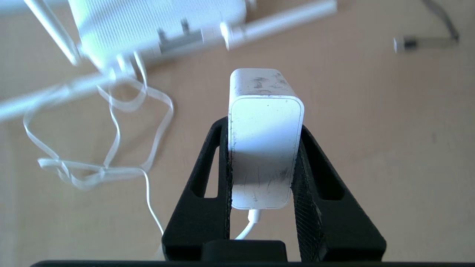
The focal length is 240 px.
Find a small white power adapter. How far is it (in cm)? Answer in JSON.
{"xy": [264, 148], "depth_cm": 10.0}
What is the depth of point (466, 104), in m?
0.326
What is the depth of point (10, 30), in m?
0.333
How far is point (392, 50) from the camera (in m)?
0.356
